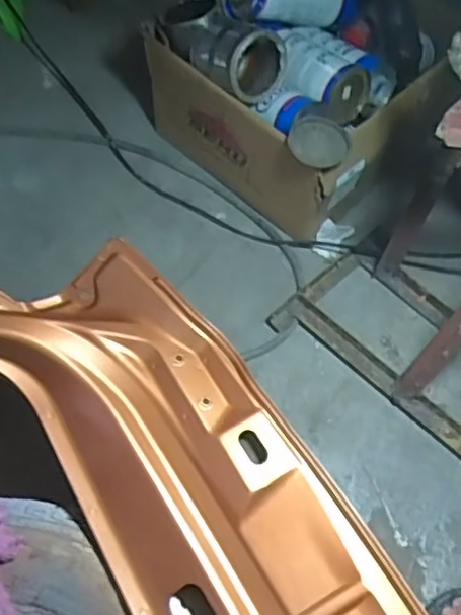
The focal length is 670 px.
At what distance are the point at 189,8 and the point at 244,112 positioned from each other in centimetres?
22.2

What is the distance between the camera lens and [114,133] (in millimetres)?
1205

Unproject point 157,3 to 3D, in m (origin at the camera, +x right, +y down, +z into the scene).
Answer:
(-0.164, -0.678, 1.526)

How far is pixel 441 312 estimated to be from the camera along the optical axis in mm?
1057

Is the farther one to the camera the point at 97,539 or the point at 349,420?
the point at 349,420

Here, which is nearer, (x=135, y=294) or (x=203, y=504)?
(x=203, y=504)

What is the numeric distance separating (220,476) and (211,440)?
0.121 feet

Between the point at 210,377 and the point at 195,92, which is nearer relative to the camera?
the point at 210,377

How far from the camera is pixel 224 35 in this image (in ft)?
3.204

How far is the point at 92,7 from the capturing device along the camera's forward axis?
1.334 m

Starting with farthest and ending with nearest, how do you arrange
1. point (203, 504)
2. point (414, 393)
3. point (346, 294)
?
point (346, 294), point (414, 393), point (203, 504)

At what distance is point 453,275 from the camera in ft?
3.600

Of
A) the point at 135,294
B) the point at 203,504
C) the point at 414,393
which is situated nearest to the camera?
the point at 203,504

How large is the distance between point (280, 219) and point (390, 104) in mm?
241

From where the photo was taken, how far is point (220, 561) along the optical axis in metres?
0.633

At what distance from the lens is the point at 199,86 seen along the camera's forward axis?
1.014 meters

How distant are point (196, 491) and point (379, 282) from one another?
55.0 centimetres

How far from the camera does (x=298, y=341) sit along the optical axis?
102.7 centimetres

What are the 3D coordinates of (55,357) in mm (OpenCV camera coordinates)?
(-185, 53, 703)

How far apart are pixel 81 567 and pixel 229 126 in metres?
0.658

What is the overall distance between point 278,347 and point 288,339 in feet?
0.062

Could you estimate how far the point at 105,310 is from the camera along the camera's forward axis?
0.740 m

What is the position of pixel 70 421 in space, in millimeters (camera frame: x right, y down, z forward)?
(-170, 122, 704)
